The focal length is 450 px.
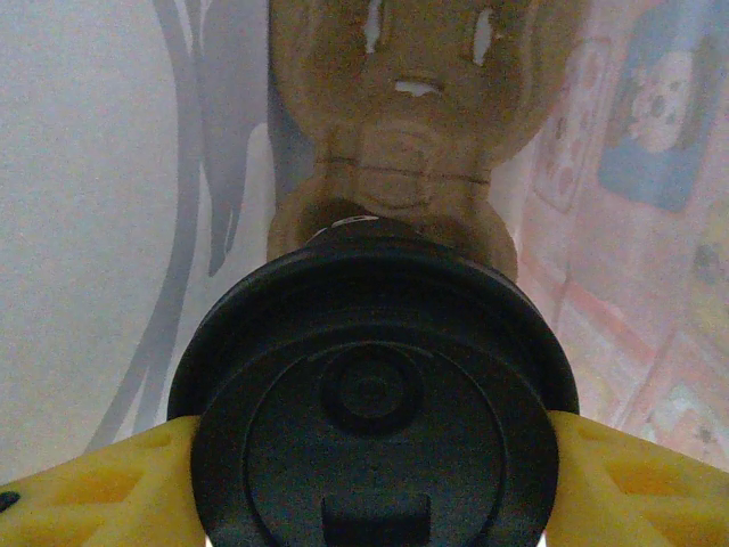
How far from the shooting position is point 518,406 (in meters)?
0.078

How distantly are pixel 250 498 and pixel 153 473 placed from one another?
2.0 cm

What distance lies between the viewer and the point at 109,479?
2.80 inches

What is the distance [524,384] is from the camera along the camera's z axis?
77mm

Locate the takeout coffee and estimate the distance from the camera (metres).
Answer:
[370, 422], 0.084 metres

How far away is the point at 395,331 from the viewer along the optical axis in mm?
74

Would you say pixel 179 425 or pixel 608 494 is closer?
pixel 608 494

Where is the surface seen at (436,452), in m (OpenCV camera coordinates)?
(0.013, 0.034, 0.083)

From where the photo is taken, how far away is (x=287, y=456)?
83 millimetres

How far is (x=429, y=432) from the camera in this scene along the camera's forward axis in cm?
8.3

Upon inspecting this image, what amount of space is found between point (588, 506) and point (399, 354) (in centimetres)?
3.8

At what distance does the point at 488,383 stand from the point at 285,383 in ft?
0.118

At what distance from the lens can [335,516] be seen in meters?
0.086

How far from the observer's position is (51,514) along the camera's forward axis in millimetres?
60

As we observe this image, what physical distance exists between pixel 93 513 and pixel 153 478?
0.034ft

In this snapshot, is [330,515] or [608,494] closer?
[608,494]

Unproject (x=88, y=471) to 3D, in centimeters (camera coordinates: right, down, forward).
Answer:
(-4.5, 3.2, 7.2)

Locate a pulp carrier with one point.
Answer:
(399, 124)
